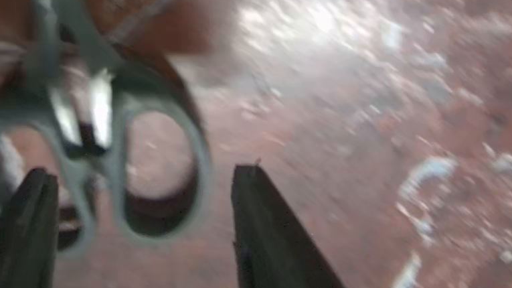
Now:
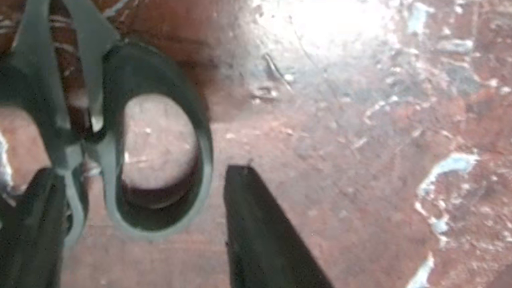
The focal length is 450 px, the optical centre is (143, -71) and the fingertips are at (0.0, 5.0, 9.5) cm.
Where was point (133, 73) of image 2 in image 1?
[134, 92]
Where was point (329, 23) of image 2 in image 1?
[311, 43]
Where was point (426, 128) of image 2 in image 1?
[405, 136]
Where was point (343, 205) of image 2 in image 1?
[331, 209]
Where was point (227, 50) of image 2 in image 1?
[220, 69]
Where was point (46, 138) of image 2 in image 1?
[56, 153]
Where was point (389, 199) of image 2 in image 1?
[374, 203]
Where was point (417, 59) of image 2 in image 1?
[393, 73]
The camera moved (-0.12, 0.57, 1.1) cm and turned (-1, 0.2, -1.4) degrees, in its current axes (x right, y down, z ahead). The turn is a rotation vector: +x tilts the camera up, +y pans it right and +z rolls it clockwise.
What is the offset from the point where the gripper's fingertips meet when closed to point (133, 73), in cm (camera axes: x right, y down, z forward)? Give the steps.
Match in image 1: (134, 92)
Lens distortion: small, but non-square pixels can throw off triangulation
Depth ≈ 9.9 cm
Right of the camera ≈ -0.2 cm
Down from the camera ≈ 3.0 cm
Offset = (right, down, depth) − fingertips = (-0.2, 3.0, 9.9) − (0.0, 5.0, 9.5) = (-0.2, -2.0, 0.4) cm
Between the fingers? maybe
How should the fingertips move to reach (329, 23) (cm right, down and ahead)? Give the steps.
Match in image 1: (311, 43)
Lens distortion: small
Without the rotation = (311, 43) rotated by (1, -0.2, 1.4) degrees = (306, 39)
Shift in x = 306 − 329 = -23 px
Pixels from centre = 306 − 143 = 163 px
Depth = (focal length × move right − pixels from centre × move ahead) ÷ shift = (450 × (-0.12) − 163 × 1.1) ÷ (-23) = (-54 − 179.3) ÷ (-23) = -233.3 ÷ (-23) = 10.1 cm
Right of the camera = (x − centre x) × depth ÷ focal length = (329 − 143) × 10.1 ÷ 450 = 4.2 cm
Down from the camera = (y − centre y) × depth ÷ focal length = (23 − (-71)) × 10.1 ÷ 450 = 2.1 cm
Offset = (right, down, depth) − fingertips = (4.2, 2.1, 10.1) − (0.0, 5.0, 9.5) = (4.2, -2.9, 0.6) cm
Between the fingers? no
